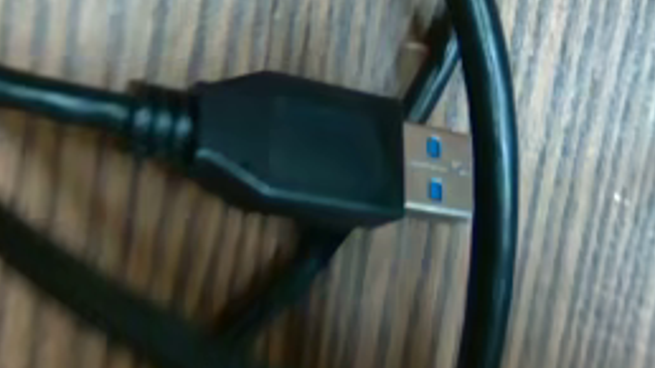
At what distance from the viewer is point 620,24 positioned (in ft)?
0.399

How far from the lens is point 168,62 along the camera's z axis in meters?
0.114

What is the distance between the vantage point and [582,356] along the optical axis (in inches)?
5.06

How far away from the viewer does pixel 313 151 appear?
0.099m

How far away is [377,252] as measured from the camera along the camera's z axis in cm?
12.2

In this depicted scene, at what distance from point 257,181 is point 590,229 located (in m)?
0.057

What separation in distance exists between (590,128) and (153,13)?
0.065m

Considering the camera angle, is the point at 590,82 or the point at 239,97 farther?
the point at 590,82

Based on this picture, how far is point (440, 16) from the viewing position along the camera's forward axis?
0.118m

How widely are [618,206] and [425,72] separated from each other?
0.118ft

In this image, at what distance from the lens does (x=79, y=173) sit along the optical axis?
11.5cm

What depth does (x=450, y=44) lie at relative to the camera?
0.118m

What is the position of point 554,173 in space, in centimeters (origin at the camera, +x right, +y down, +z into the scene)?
(3.3, -0.1, 12.4)

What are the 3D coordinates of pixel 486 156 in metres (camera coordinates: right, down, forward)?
(0.018, -0.003, 0.098)

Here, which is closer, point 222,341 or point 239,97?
point 239,97

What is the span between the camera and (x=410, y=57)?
0.388ft

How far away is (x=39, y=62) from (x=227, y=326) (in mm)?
46

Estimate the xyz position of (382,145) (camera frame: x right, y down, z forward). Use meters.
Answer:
(0.007, -0.005, 0.103)

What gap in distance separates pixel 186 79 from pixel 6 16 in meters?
0.026

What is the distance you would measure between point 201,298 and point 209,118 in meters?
0.036

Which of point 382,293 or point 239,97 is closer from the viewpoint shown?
point 239,97
